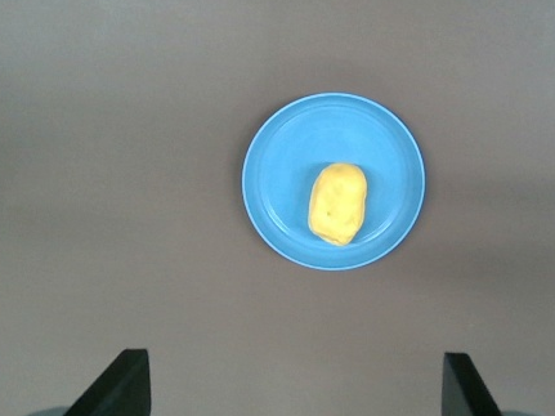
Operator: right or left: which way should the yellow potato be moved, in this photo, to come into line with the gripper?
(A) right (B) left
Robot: (B) left
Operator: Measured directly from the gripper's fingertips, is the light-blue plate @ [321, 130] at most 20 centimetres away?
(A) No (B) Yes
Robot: (A) No
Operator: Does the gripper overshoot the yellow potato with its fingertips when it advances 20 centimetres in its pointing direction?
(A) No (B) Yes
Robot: (A) No
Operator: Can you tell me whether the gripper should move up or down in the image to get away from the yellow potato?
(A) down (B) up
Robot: (A) down
